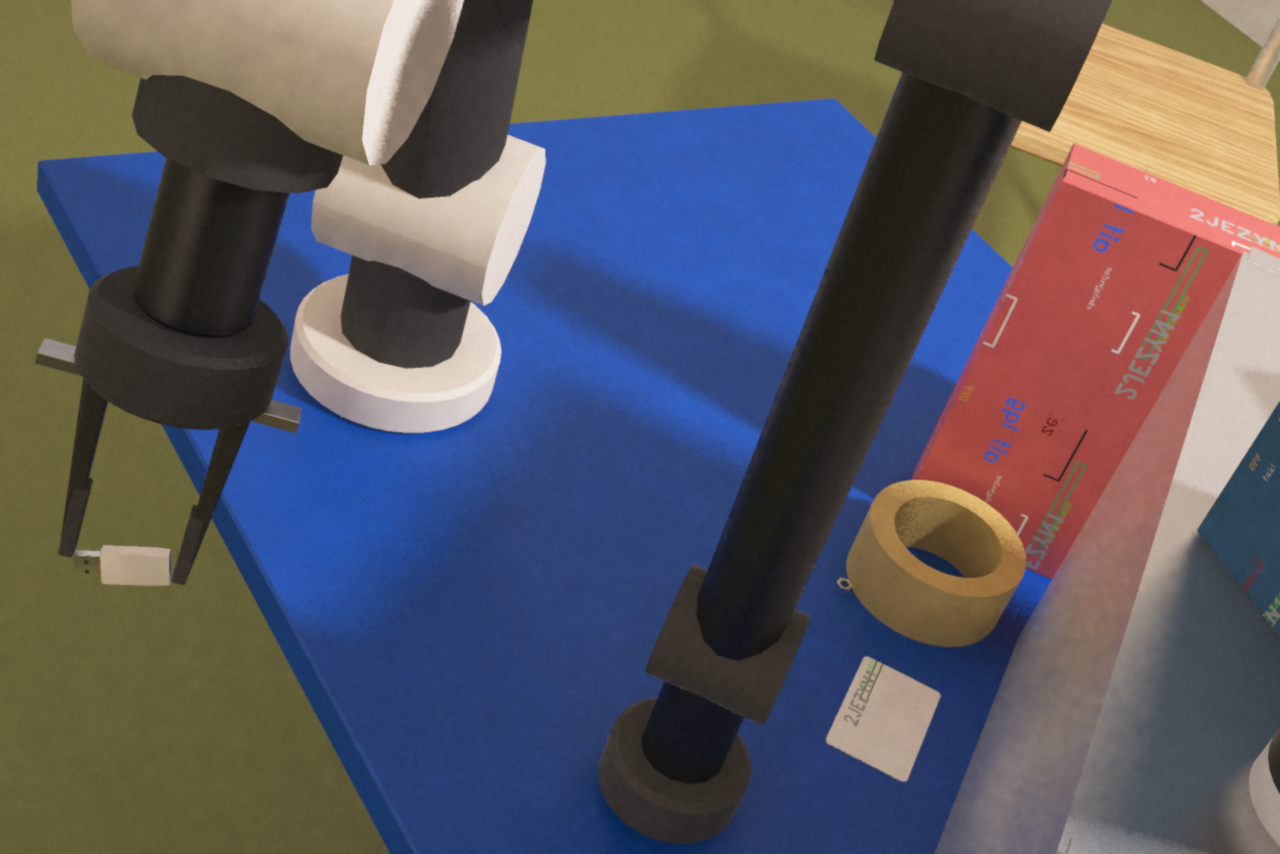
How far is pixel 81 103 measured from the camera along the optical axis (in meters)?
2.44

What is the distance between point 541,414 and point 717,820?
0.36m

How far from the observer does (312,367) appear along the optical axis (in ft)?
3.78

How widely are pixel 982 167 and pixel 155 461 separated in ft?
4.82

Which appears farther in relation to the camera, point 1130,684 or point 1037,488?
point 1037,488

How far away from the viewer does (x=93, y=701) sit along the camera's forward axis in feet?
5.51

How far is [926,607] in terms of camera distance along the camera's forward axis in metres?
1.12

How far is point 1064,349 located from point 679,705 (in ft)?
1.25

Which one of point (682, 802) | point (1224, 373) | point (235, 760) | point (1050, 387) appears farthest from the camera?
point (235, 760)

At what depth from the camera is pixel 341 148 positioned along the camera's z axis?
2.167 feet

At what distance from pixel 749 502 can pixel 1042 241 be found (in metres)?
0.37

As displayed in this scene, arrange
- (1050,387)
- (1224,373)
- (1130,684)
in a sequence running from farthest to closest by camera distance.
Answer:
(1050,387), (1224,373), (1130,684)

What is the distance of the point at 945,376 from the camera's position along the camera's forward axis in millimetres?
1386

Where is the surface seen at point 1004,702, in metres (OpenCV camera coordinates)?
(0.219, 0.165, 1.043)

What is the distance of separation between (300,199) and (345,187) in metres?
0.28

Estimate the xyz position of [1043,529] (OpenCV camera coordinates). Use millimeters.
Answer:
(280, 71, 1205)

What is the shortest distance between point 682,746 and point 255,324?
0.34 metres

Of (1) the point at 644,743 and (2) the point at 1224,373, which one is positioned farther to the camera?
(1) the point at 644,743

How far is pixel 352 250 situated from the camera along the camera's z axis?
43.83 inches

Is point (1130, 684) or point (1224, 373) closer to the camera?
point (1130, 684)

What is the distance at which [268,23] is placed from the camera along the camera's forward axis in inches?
24.49

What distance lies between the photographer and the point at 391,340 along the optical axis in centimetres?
114.6

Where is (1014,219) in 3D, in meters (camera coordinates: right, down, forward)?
(0.625, -0.347, 2.900)
